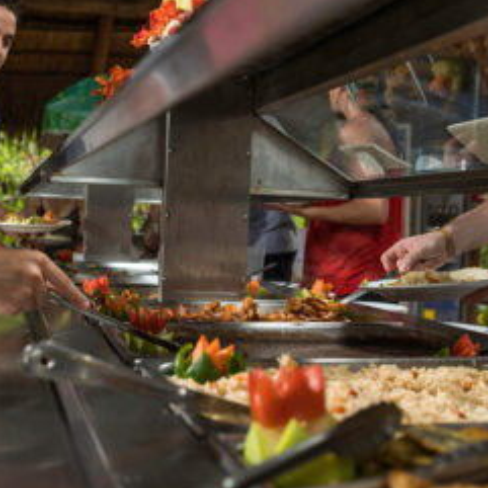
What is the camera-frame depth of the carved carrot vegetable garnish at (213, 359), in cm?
120.3
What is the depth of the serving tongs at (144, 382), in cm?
91.1
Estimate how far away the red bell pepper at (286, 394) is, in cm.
75.4
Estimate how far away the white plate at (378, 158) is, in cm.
219.7
